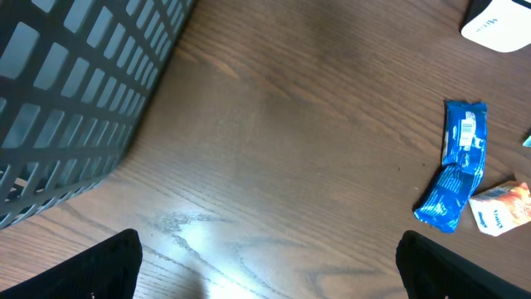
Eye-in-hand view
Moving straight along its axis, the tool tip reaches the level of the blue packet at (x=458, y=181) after 0.243 meters.
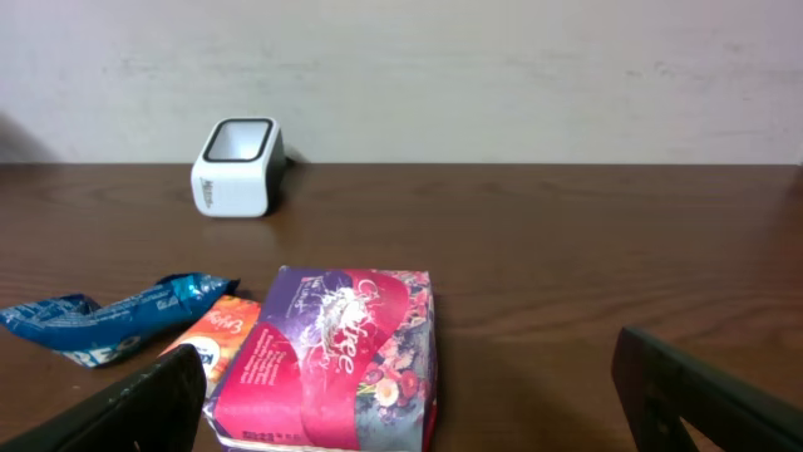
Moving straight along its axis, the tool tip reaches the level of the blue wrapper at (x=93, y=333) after 0.145 meters.
